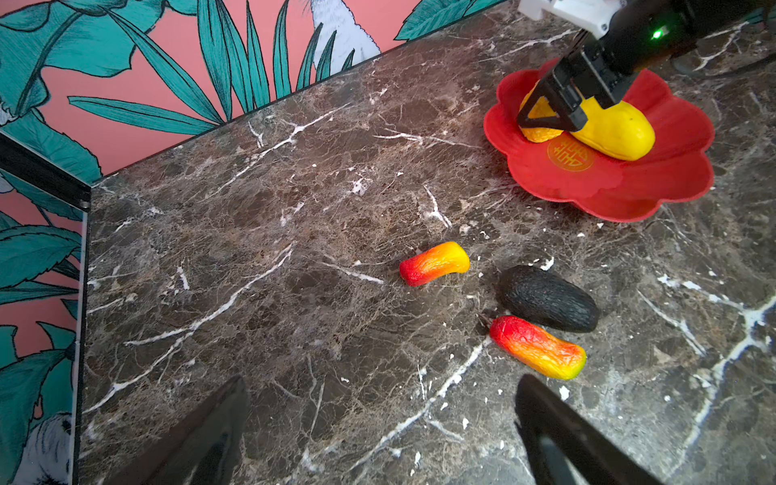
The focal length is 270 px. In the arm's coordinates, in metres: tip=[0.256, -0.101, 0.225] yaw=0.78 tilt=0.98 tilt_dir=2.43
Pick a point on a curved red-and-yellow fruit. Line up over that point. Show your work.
Curved red-and-yellow fruit: pixel (548, 354)
Where the gripper would land: (403, 395)
Offset right in the picture ≈ 0.138 m
Offset up in the picture ≈ 0.029 m
Picture right, in the arm's axes = (cos(yaw), sin(yaw)) = (cos(0.78), sin(0.78)) = (0.711, 0.703)
Picture up, in the arm's axes = (-sin(yaw), cos(yaw)) = (-0.703, 0.711)
Move = offset right × picture right + offset up × picture up = 0.138 × (0.711, 0.703) + 0.029 × (-0.703, 0.711) = (0.078, 0.118) m
Target = tip + move = (0.256, -0.101) + (0.078, 0.118) = (0.334, 0.017) m
Length of the move = √(0.078² + 0.118²) = 0.141 m
Lined up to begin with (within 0.02 m)? 0.141 ≥ 0.02, so no
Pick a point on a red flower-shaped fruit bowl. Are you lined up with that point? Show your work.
Red flower-shaped fruit bowl: pixel (621, 190)
Where the gripper would land: (403, 395)
Offset right in the picture ≈ 0.290 m
Offset up in the picture ≈ 0.211 m
Picture right, in the arm's axes = (cos(yaw), sin(yaw)) = (cos(0.78), sin(0.78)) = (0.711, 0.703)
Picture up, in the arm's axes = (-sin(yaw), cos(yaw)) = (-0.703, 0.711)
Move = offset right × picture right + offset up × picture up = 0.290 × (0.711, 0.703) + 0.211 × (-0.703, 0.711) = (0.058, 0.354) m
Target = tip + move = (0.256, -0.101) + (0.058, 0.354) = (0.314, 0.253) m
Length of the move = √(0.058² + 0.354²) = 0.359 m
Lined up (within 0.02 m)? 0.359 ≥ 0.02, so no
